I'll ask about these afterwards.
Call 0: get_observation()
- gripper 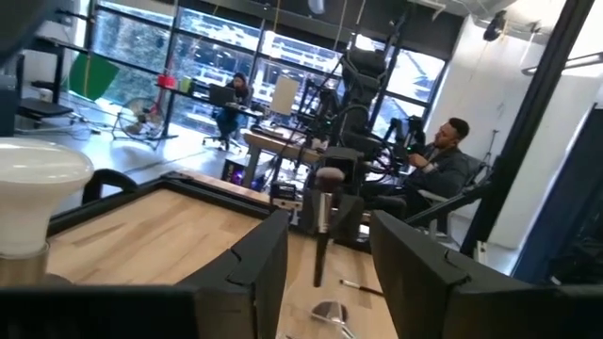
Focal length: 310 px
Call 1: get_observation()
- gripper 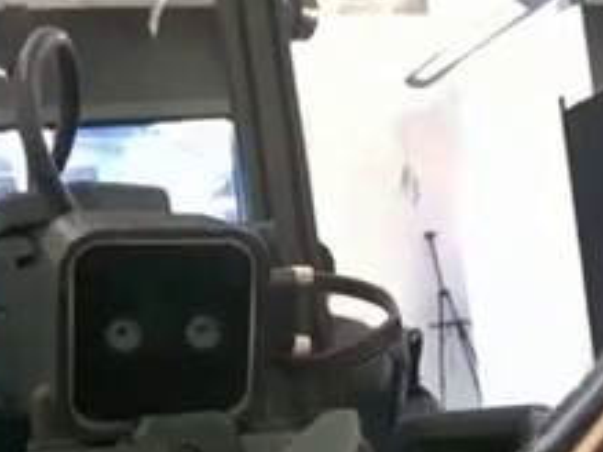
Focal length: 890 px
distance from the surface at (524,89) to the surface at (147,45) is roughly 190 cm
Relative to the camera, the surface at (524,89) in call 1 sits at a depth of 405 cm.
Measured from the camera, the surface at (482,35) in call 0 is 381 cm away.
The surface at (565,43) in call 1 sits 405 cm from the camera.
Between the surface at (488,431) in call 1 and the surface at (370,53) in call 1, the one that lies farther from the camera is the surface at (370,53) in call 1.
